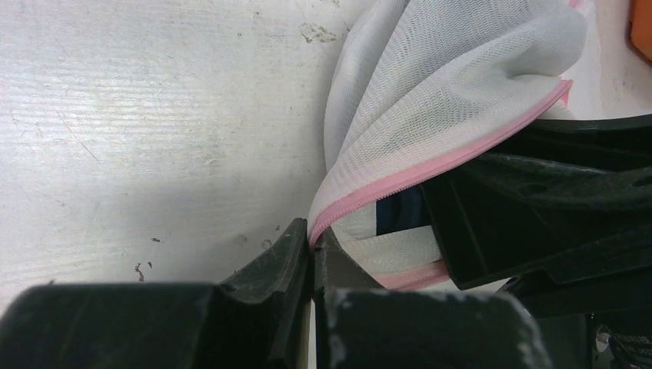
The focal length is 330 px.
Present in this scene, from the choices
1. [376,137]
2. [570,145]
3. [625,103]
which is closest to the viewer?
[376,137]

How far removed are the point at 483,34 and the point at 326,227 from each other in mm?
104

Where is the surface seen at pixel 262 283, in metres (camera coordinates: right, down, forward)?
(-0.014, 0.022, 0.078)

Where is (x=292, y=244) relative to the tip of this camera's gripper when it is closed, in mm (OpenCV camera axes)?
(-5, 1, -39)

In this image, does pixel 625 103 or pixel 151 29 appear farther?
pixel 625 103

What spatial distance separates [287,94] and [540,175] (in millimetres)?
126

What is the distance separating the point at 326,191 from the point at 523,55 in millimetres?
105

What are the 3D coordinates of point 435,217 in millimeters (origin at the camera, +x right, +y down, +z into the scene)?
(57, 15, 169)

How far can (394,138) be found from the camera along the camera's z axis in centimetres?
12.3

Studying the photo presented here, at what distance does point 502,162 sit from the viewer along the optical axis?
0.140m

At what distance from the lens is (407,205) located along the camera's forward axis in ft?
0.604

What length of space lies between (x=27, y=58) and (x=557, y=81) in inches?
8.91

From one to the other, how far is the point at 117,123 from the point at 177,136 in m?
0.025

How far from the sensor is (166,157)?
156 millimetres

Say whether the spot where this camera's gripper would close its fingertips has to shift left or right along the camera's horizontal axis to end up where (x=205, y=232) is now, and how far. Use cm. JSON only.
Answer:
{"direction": "left", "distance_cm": 5.4}

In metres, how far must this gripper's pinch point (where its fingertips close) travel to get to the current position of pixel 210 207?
0.055

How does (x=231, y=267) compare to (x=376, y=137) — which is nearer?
(x=376, y=137)

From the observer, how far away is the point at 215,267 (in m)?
0.168

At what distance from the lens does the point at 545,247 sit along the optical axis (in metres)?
0.122

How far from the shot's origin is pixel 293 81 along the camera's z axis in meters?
0.183

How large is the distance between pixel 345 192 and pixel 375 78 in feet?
0.183

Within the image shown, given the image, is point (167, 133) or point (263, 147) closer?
point (167, 133)

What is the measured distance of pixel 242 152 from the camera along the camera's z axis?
0.172m

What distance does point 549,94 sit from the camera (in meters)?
0.144

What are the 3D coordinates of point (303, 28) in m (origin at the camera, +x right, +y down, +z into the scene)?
(-0.012, -0.089, 0.184)

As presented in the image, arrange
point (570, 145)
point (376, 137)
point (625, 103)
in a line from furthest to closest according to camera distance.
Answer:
point (625, 103), point (570, 145), point (376, 137)

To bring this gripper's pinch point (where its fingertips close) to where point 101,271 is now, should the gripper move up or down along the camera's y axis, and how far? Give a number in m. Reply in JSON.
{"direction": "down", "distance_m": 0.020}
